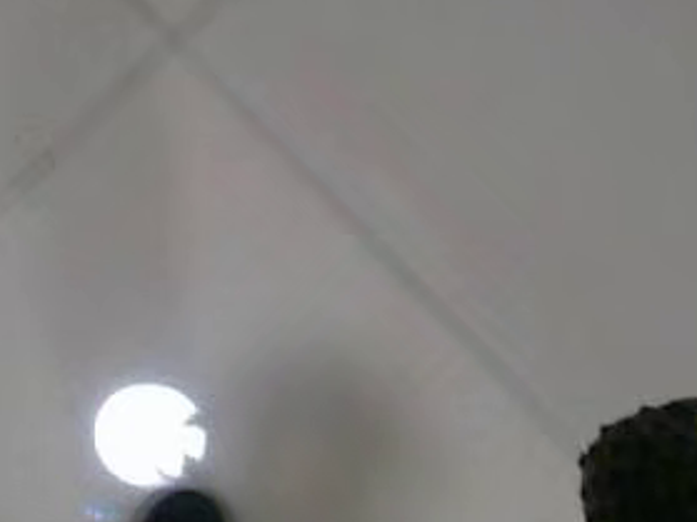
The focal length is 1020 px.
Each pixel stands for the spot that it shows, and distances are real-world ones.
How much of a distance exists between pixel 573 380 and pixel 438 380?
81 millimetres

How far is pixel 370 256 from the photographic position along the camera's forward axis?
62.8cm

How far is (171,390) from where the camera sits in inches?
23.73

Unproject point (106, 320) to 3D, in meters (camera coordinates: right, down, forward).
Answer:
(-0.148, 0.037, 0.603)

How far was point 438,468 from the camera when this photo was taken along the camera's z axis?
2.013 ft

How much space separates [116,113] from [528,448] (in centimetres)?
32.4

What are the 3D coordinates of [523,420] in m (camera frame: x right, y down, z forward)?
(0.104, 0.098, 0.623)

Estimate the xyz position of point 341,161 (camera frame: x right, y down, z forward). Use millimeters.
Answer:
(-6, -60, 635)

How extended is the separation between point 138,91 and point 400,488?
292 millimetres

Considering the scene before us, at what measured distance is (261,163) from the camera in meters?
0.63

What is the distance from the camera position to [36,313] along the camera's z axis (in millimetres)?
599

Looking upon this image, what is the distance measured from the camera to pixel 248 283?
61.7 cm

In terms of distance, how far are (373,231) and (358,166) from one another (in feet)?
0.14

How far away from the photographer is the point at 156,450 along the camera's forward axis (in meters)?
0.60

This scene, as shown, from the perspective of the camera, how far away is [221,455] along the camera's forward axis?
0.60m

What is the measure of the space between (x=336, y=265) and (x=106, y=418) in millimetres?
168

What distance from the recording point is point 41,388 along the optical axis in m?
0.59
